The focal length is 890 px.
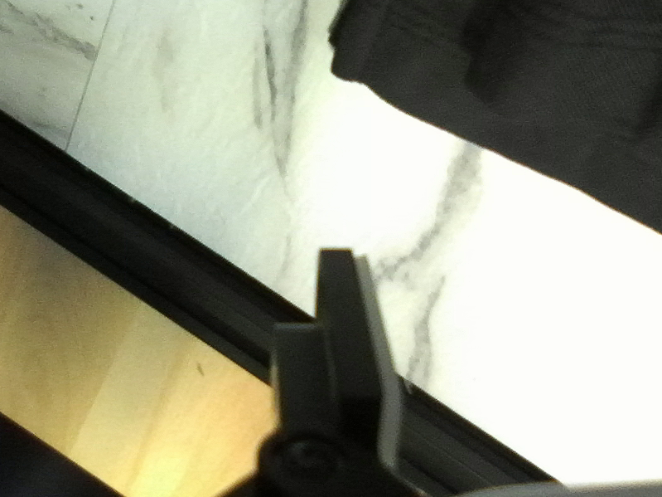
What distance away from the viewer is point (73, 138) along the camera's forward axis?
265 mm

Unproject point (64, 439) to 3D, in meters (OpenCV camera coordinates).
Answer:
(-0.114, 0.082, 0.372)

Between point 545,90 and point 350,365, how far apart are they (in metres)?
0.110

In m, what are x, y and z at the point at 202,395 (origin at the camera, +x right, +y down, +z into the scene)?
(-0.047, 0.054, 0.325)

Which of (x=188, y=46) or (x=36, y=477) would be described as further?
(x=36, y=477)

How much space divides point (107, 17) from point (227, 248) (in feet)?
0.244

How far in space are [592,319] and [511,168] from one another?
0.154 feet

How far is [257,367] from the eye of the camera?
0.898ft

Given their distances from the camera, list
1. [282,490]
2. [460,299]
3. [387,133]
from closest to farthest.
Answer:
[282,490] → [387,133] → [460,299]

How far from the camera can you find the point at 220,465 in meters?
0.343

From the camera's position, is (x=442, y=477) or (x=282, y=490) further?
(x=442, y=477)

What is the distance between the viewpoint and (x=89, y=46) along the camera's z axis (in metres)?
0.243

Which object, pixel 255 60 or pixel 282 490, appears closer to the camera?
pixel 282 490

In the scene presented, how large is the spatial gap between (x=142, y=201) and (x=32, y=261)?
0.073 metres

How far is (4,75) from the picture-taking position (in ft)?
0.850

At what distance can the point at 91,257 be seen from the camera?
0.273 m

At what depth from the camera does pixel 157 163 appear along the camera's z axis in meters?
0.258

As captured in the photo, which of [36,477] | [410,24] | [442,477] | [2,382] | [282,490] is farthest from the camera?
[36,477]

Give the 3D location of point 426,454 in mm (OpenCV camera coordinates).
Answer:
(28, 61, 269)

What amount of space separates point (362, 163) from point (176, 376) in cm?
13.0

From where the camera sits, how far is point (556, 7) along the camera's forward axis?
192 mm

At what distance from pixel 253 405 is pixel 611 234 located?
14.6 cm

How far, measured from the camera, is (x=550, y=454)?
0.267m
